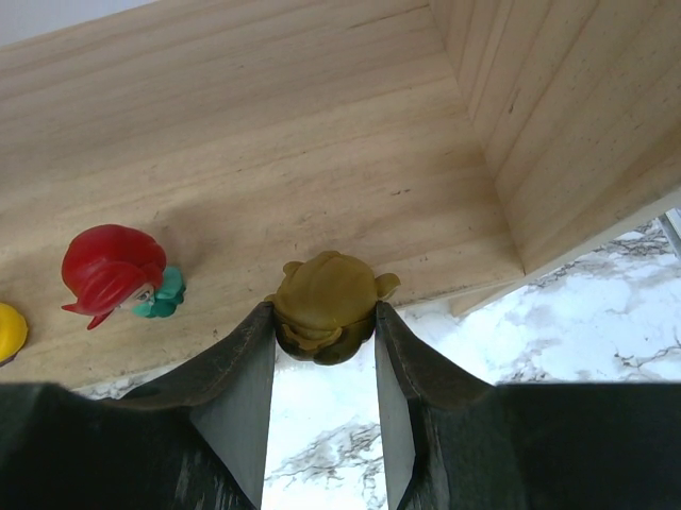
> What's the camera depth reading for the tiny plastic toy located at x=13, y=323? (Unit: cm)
18.5
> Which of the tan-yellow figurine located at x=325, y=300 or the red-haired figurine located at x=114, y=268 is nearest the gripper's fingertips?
tan-yellow figurine
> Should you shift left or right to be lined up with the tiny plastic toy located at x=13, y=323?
left
